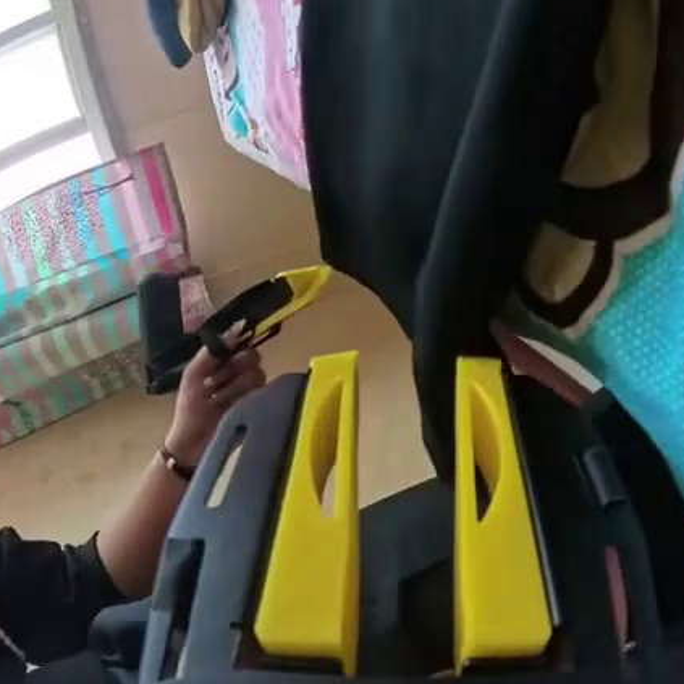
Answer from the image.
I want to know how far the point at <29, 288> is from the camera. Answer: approximately 100.5cm
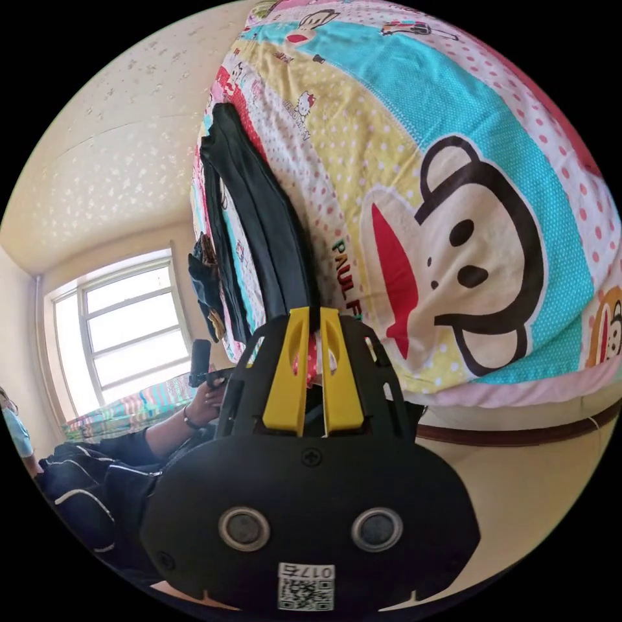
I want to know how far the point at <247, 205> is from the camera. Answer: approximately 32.2cm
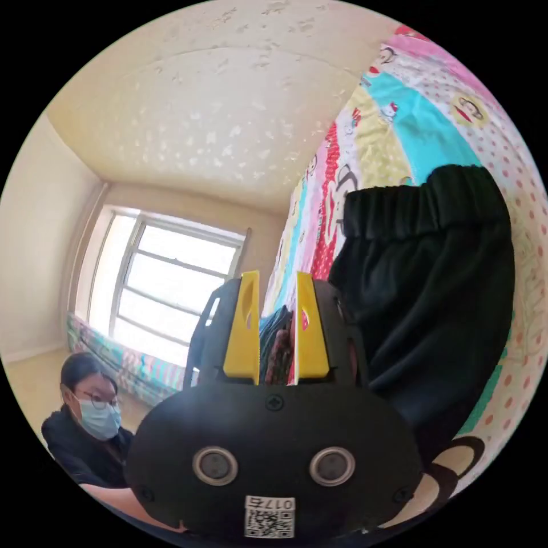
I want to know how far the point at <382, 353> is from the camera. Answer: approximately 13.0cm
